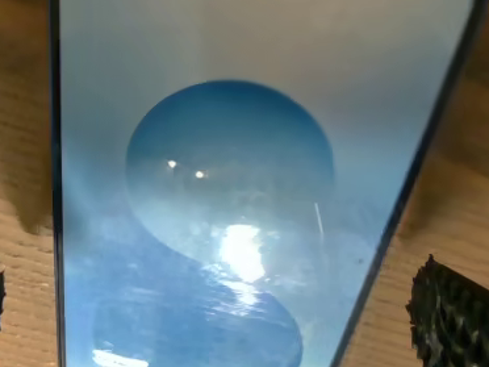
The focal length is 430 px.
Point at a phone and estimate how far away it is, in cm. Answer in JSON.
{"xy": [263, 38], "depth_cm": 7.9}
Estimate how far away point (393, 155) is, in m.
0.086
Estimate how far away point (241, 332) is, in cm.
10.9
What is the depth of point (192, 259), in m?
0.100
